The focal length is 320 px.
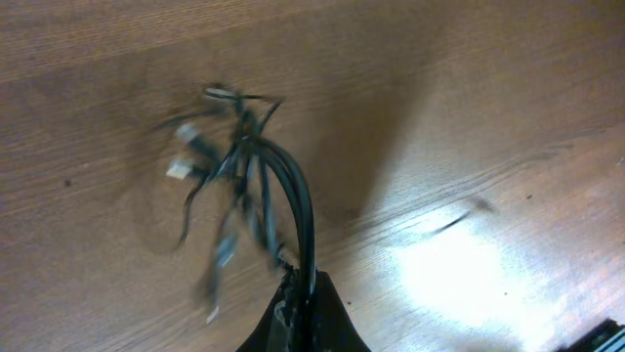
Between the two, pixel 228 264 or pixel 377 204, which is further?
pixel 377 204

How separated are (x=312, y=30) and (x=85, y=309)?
35.2cm

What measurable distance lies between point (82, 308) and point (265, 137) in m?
0.233

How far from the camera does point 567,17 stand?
0.463 meters

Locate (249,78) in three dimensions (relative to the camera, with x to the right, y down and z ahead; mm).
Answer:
(-65, -99, 323)

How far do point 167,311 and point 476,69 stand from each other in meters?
0.462

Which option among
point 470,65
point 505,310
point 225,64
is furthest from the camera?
point 505,310

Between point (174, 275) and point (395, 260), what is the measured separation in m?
0.252

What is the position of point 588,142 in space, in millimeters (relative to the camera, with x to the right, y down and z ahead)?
(433, -53, 494)

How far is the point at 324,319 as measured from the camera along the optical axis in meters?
0.066

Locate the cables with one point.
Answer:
[244,176]

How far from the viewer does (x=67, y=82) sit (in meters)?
0.274

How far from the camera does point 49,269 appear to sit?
0.278 m

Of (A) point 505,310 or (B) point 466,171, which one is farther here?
(A) point 505,310

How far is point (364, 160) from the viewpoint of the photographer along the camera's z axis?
1.215 ft

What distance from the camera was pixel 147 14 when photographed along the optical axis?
0.953ft

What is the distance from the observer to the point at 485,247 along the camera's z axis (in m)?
0.439

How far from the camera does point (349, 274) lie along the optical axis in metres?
0.373
